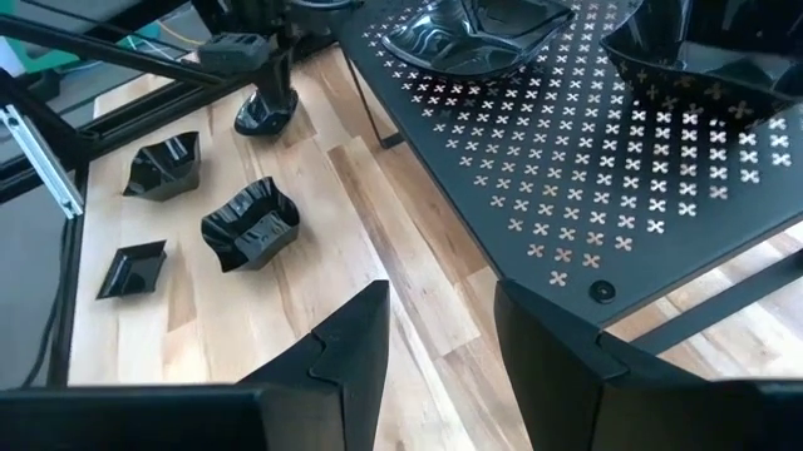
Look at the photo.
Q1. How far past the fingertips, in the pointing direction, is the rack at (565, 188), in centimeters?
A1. 9.0 centimeters

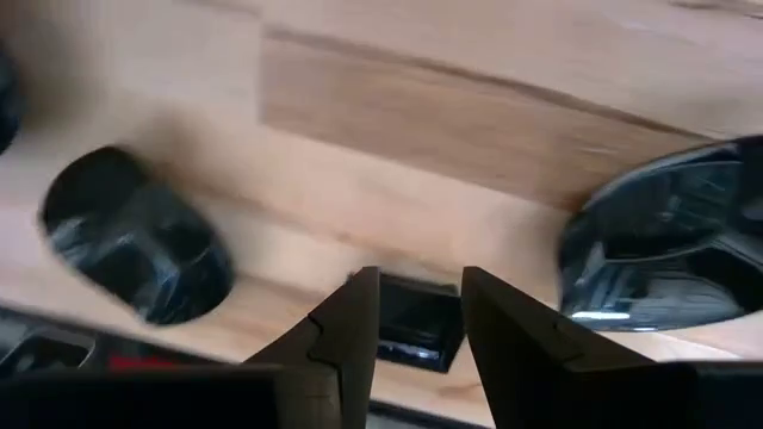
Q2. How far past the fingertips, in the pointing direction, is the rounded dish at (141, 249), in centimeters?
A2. 5.8 centimeters

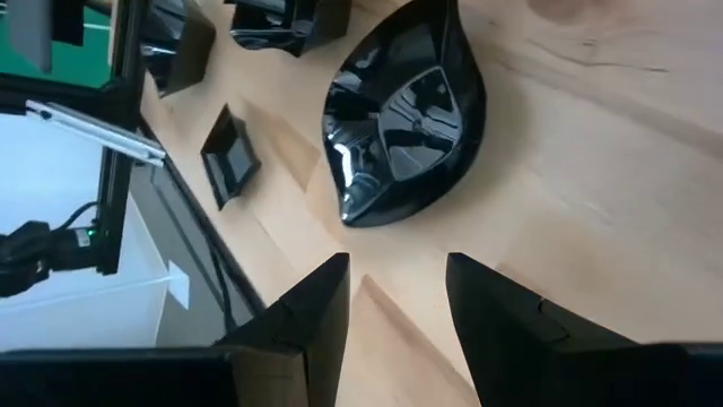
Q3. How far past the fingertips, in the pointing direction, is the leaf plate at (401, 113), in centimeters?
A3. 5.3 centimeters

